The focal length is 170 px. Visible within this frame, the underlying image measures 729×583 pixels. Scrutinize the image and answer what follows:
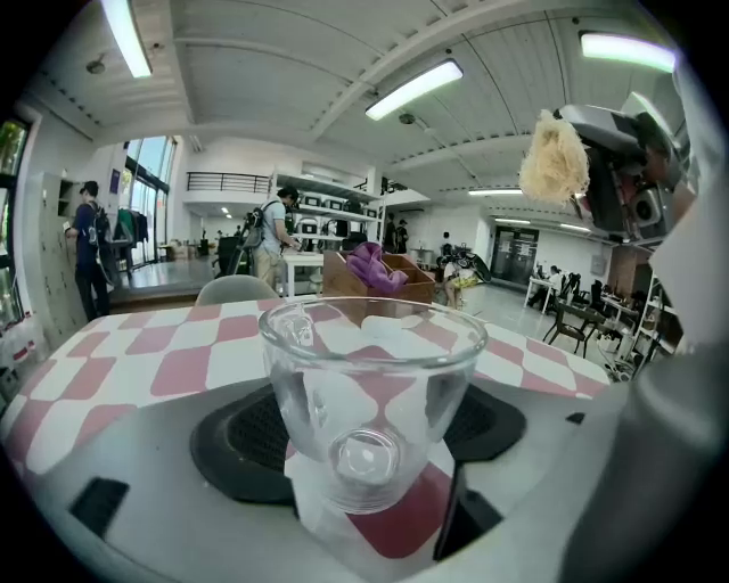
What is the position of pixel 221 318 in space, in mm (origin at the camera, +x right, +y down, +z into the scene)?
(-253, 49, 248)

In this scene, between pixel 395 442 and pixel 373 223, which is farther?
pixel 373 223

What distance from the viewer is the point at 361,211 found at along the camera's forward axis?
2.959 m

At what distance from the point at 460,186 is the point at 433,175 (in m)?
0.914

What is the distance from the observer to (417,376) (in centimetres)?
8.1

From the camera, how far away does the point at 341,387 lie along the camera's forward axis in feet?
0.271

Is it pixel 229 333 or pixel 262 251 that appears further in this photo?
pixel 262 251

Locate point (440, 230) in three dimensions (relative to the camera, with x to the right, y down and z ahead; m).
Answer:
(2.518, -2.036, 5.366)

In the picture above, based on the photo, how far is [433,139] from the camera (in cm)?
224.4

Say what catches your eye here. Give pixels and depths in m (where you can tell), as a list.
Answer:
- scrubber [555, 161]
- cup [370, 386]: 0.083 m

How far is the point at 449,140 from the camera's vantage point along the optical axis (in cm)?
215.3

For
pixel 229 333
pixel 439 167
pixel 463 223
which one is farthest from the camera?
pixel 463 223

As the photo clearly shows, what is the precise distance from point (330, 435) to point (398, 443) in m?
0.041

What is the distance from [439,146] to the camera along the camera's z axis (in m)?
2.410

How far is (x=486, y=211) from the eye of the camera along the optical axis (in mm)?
4842

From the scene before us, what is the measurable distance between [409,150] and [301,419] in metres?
3.981

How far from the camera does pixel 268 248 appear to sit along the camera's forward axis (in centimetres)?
164.3

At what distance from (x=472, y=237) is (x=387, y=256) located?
5.727 metres
